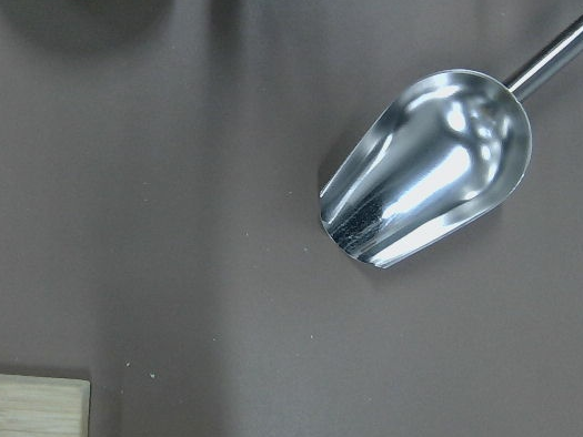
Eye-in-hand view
(1) What's the z-distance of the surface at (56,325) from the camera?
Solution: 366 mm
(2) Tell me the distance from the camera to the surface at (203,240).
Solution: 371 mm
(3) how far the surface at (464,255) from the surface at (190,388)
Solution: 221 mm
(4) Could you estimate how far the surface at (49,191) is from the camera?
Solution: 369 mm
